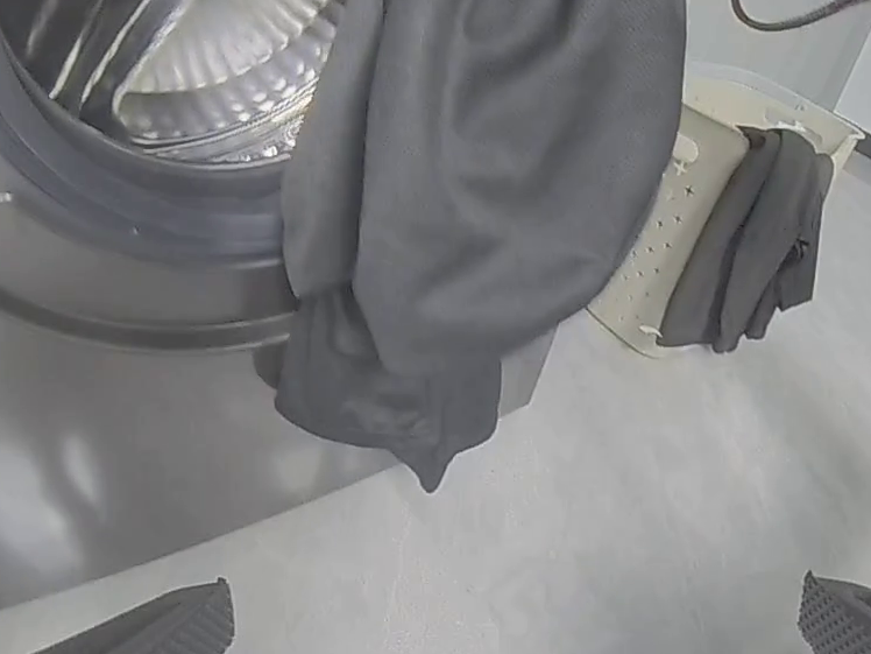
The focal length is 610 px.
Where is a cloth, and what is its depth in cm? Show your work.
Position in the image: (749, 269)
Edge pixels: (716, 351), (809, 142)
Span in the image = sqrt((809 - 716)^2 + (351 - 142)^2) = 229 px
Physical span ≈ 27.4 cm
Distance from the camera = focal length * physical span / span in the image = 610 * 27.4 / 229 = 73.0 cm
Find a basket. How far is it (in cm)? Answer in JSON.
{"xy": [726, 102], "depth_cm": 98.7}
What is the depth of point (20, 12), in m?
0.402
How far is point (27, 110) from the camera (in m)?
0.223
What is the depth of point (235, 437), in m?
0.413
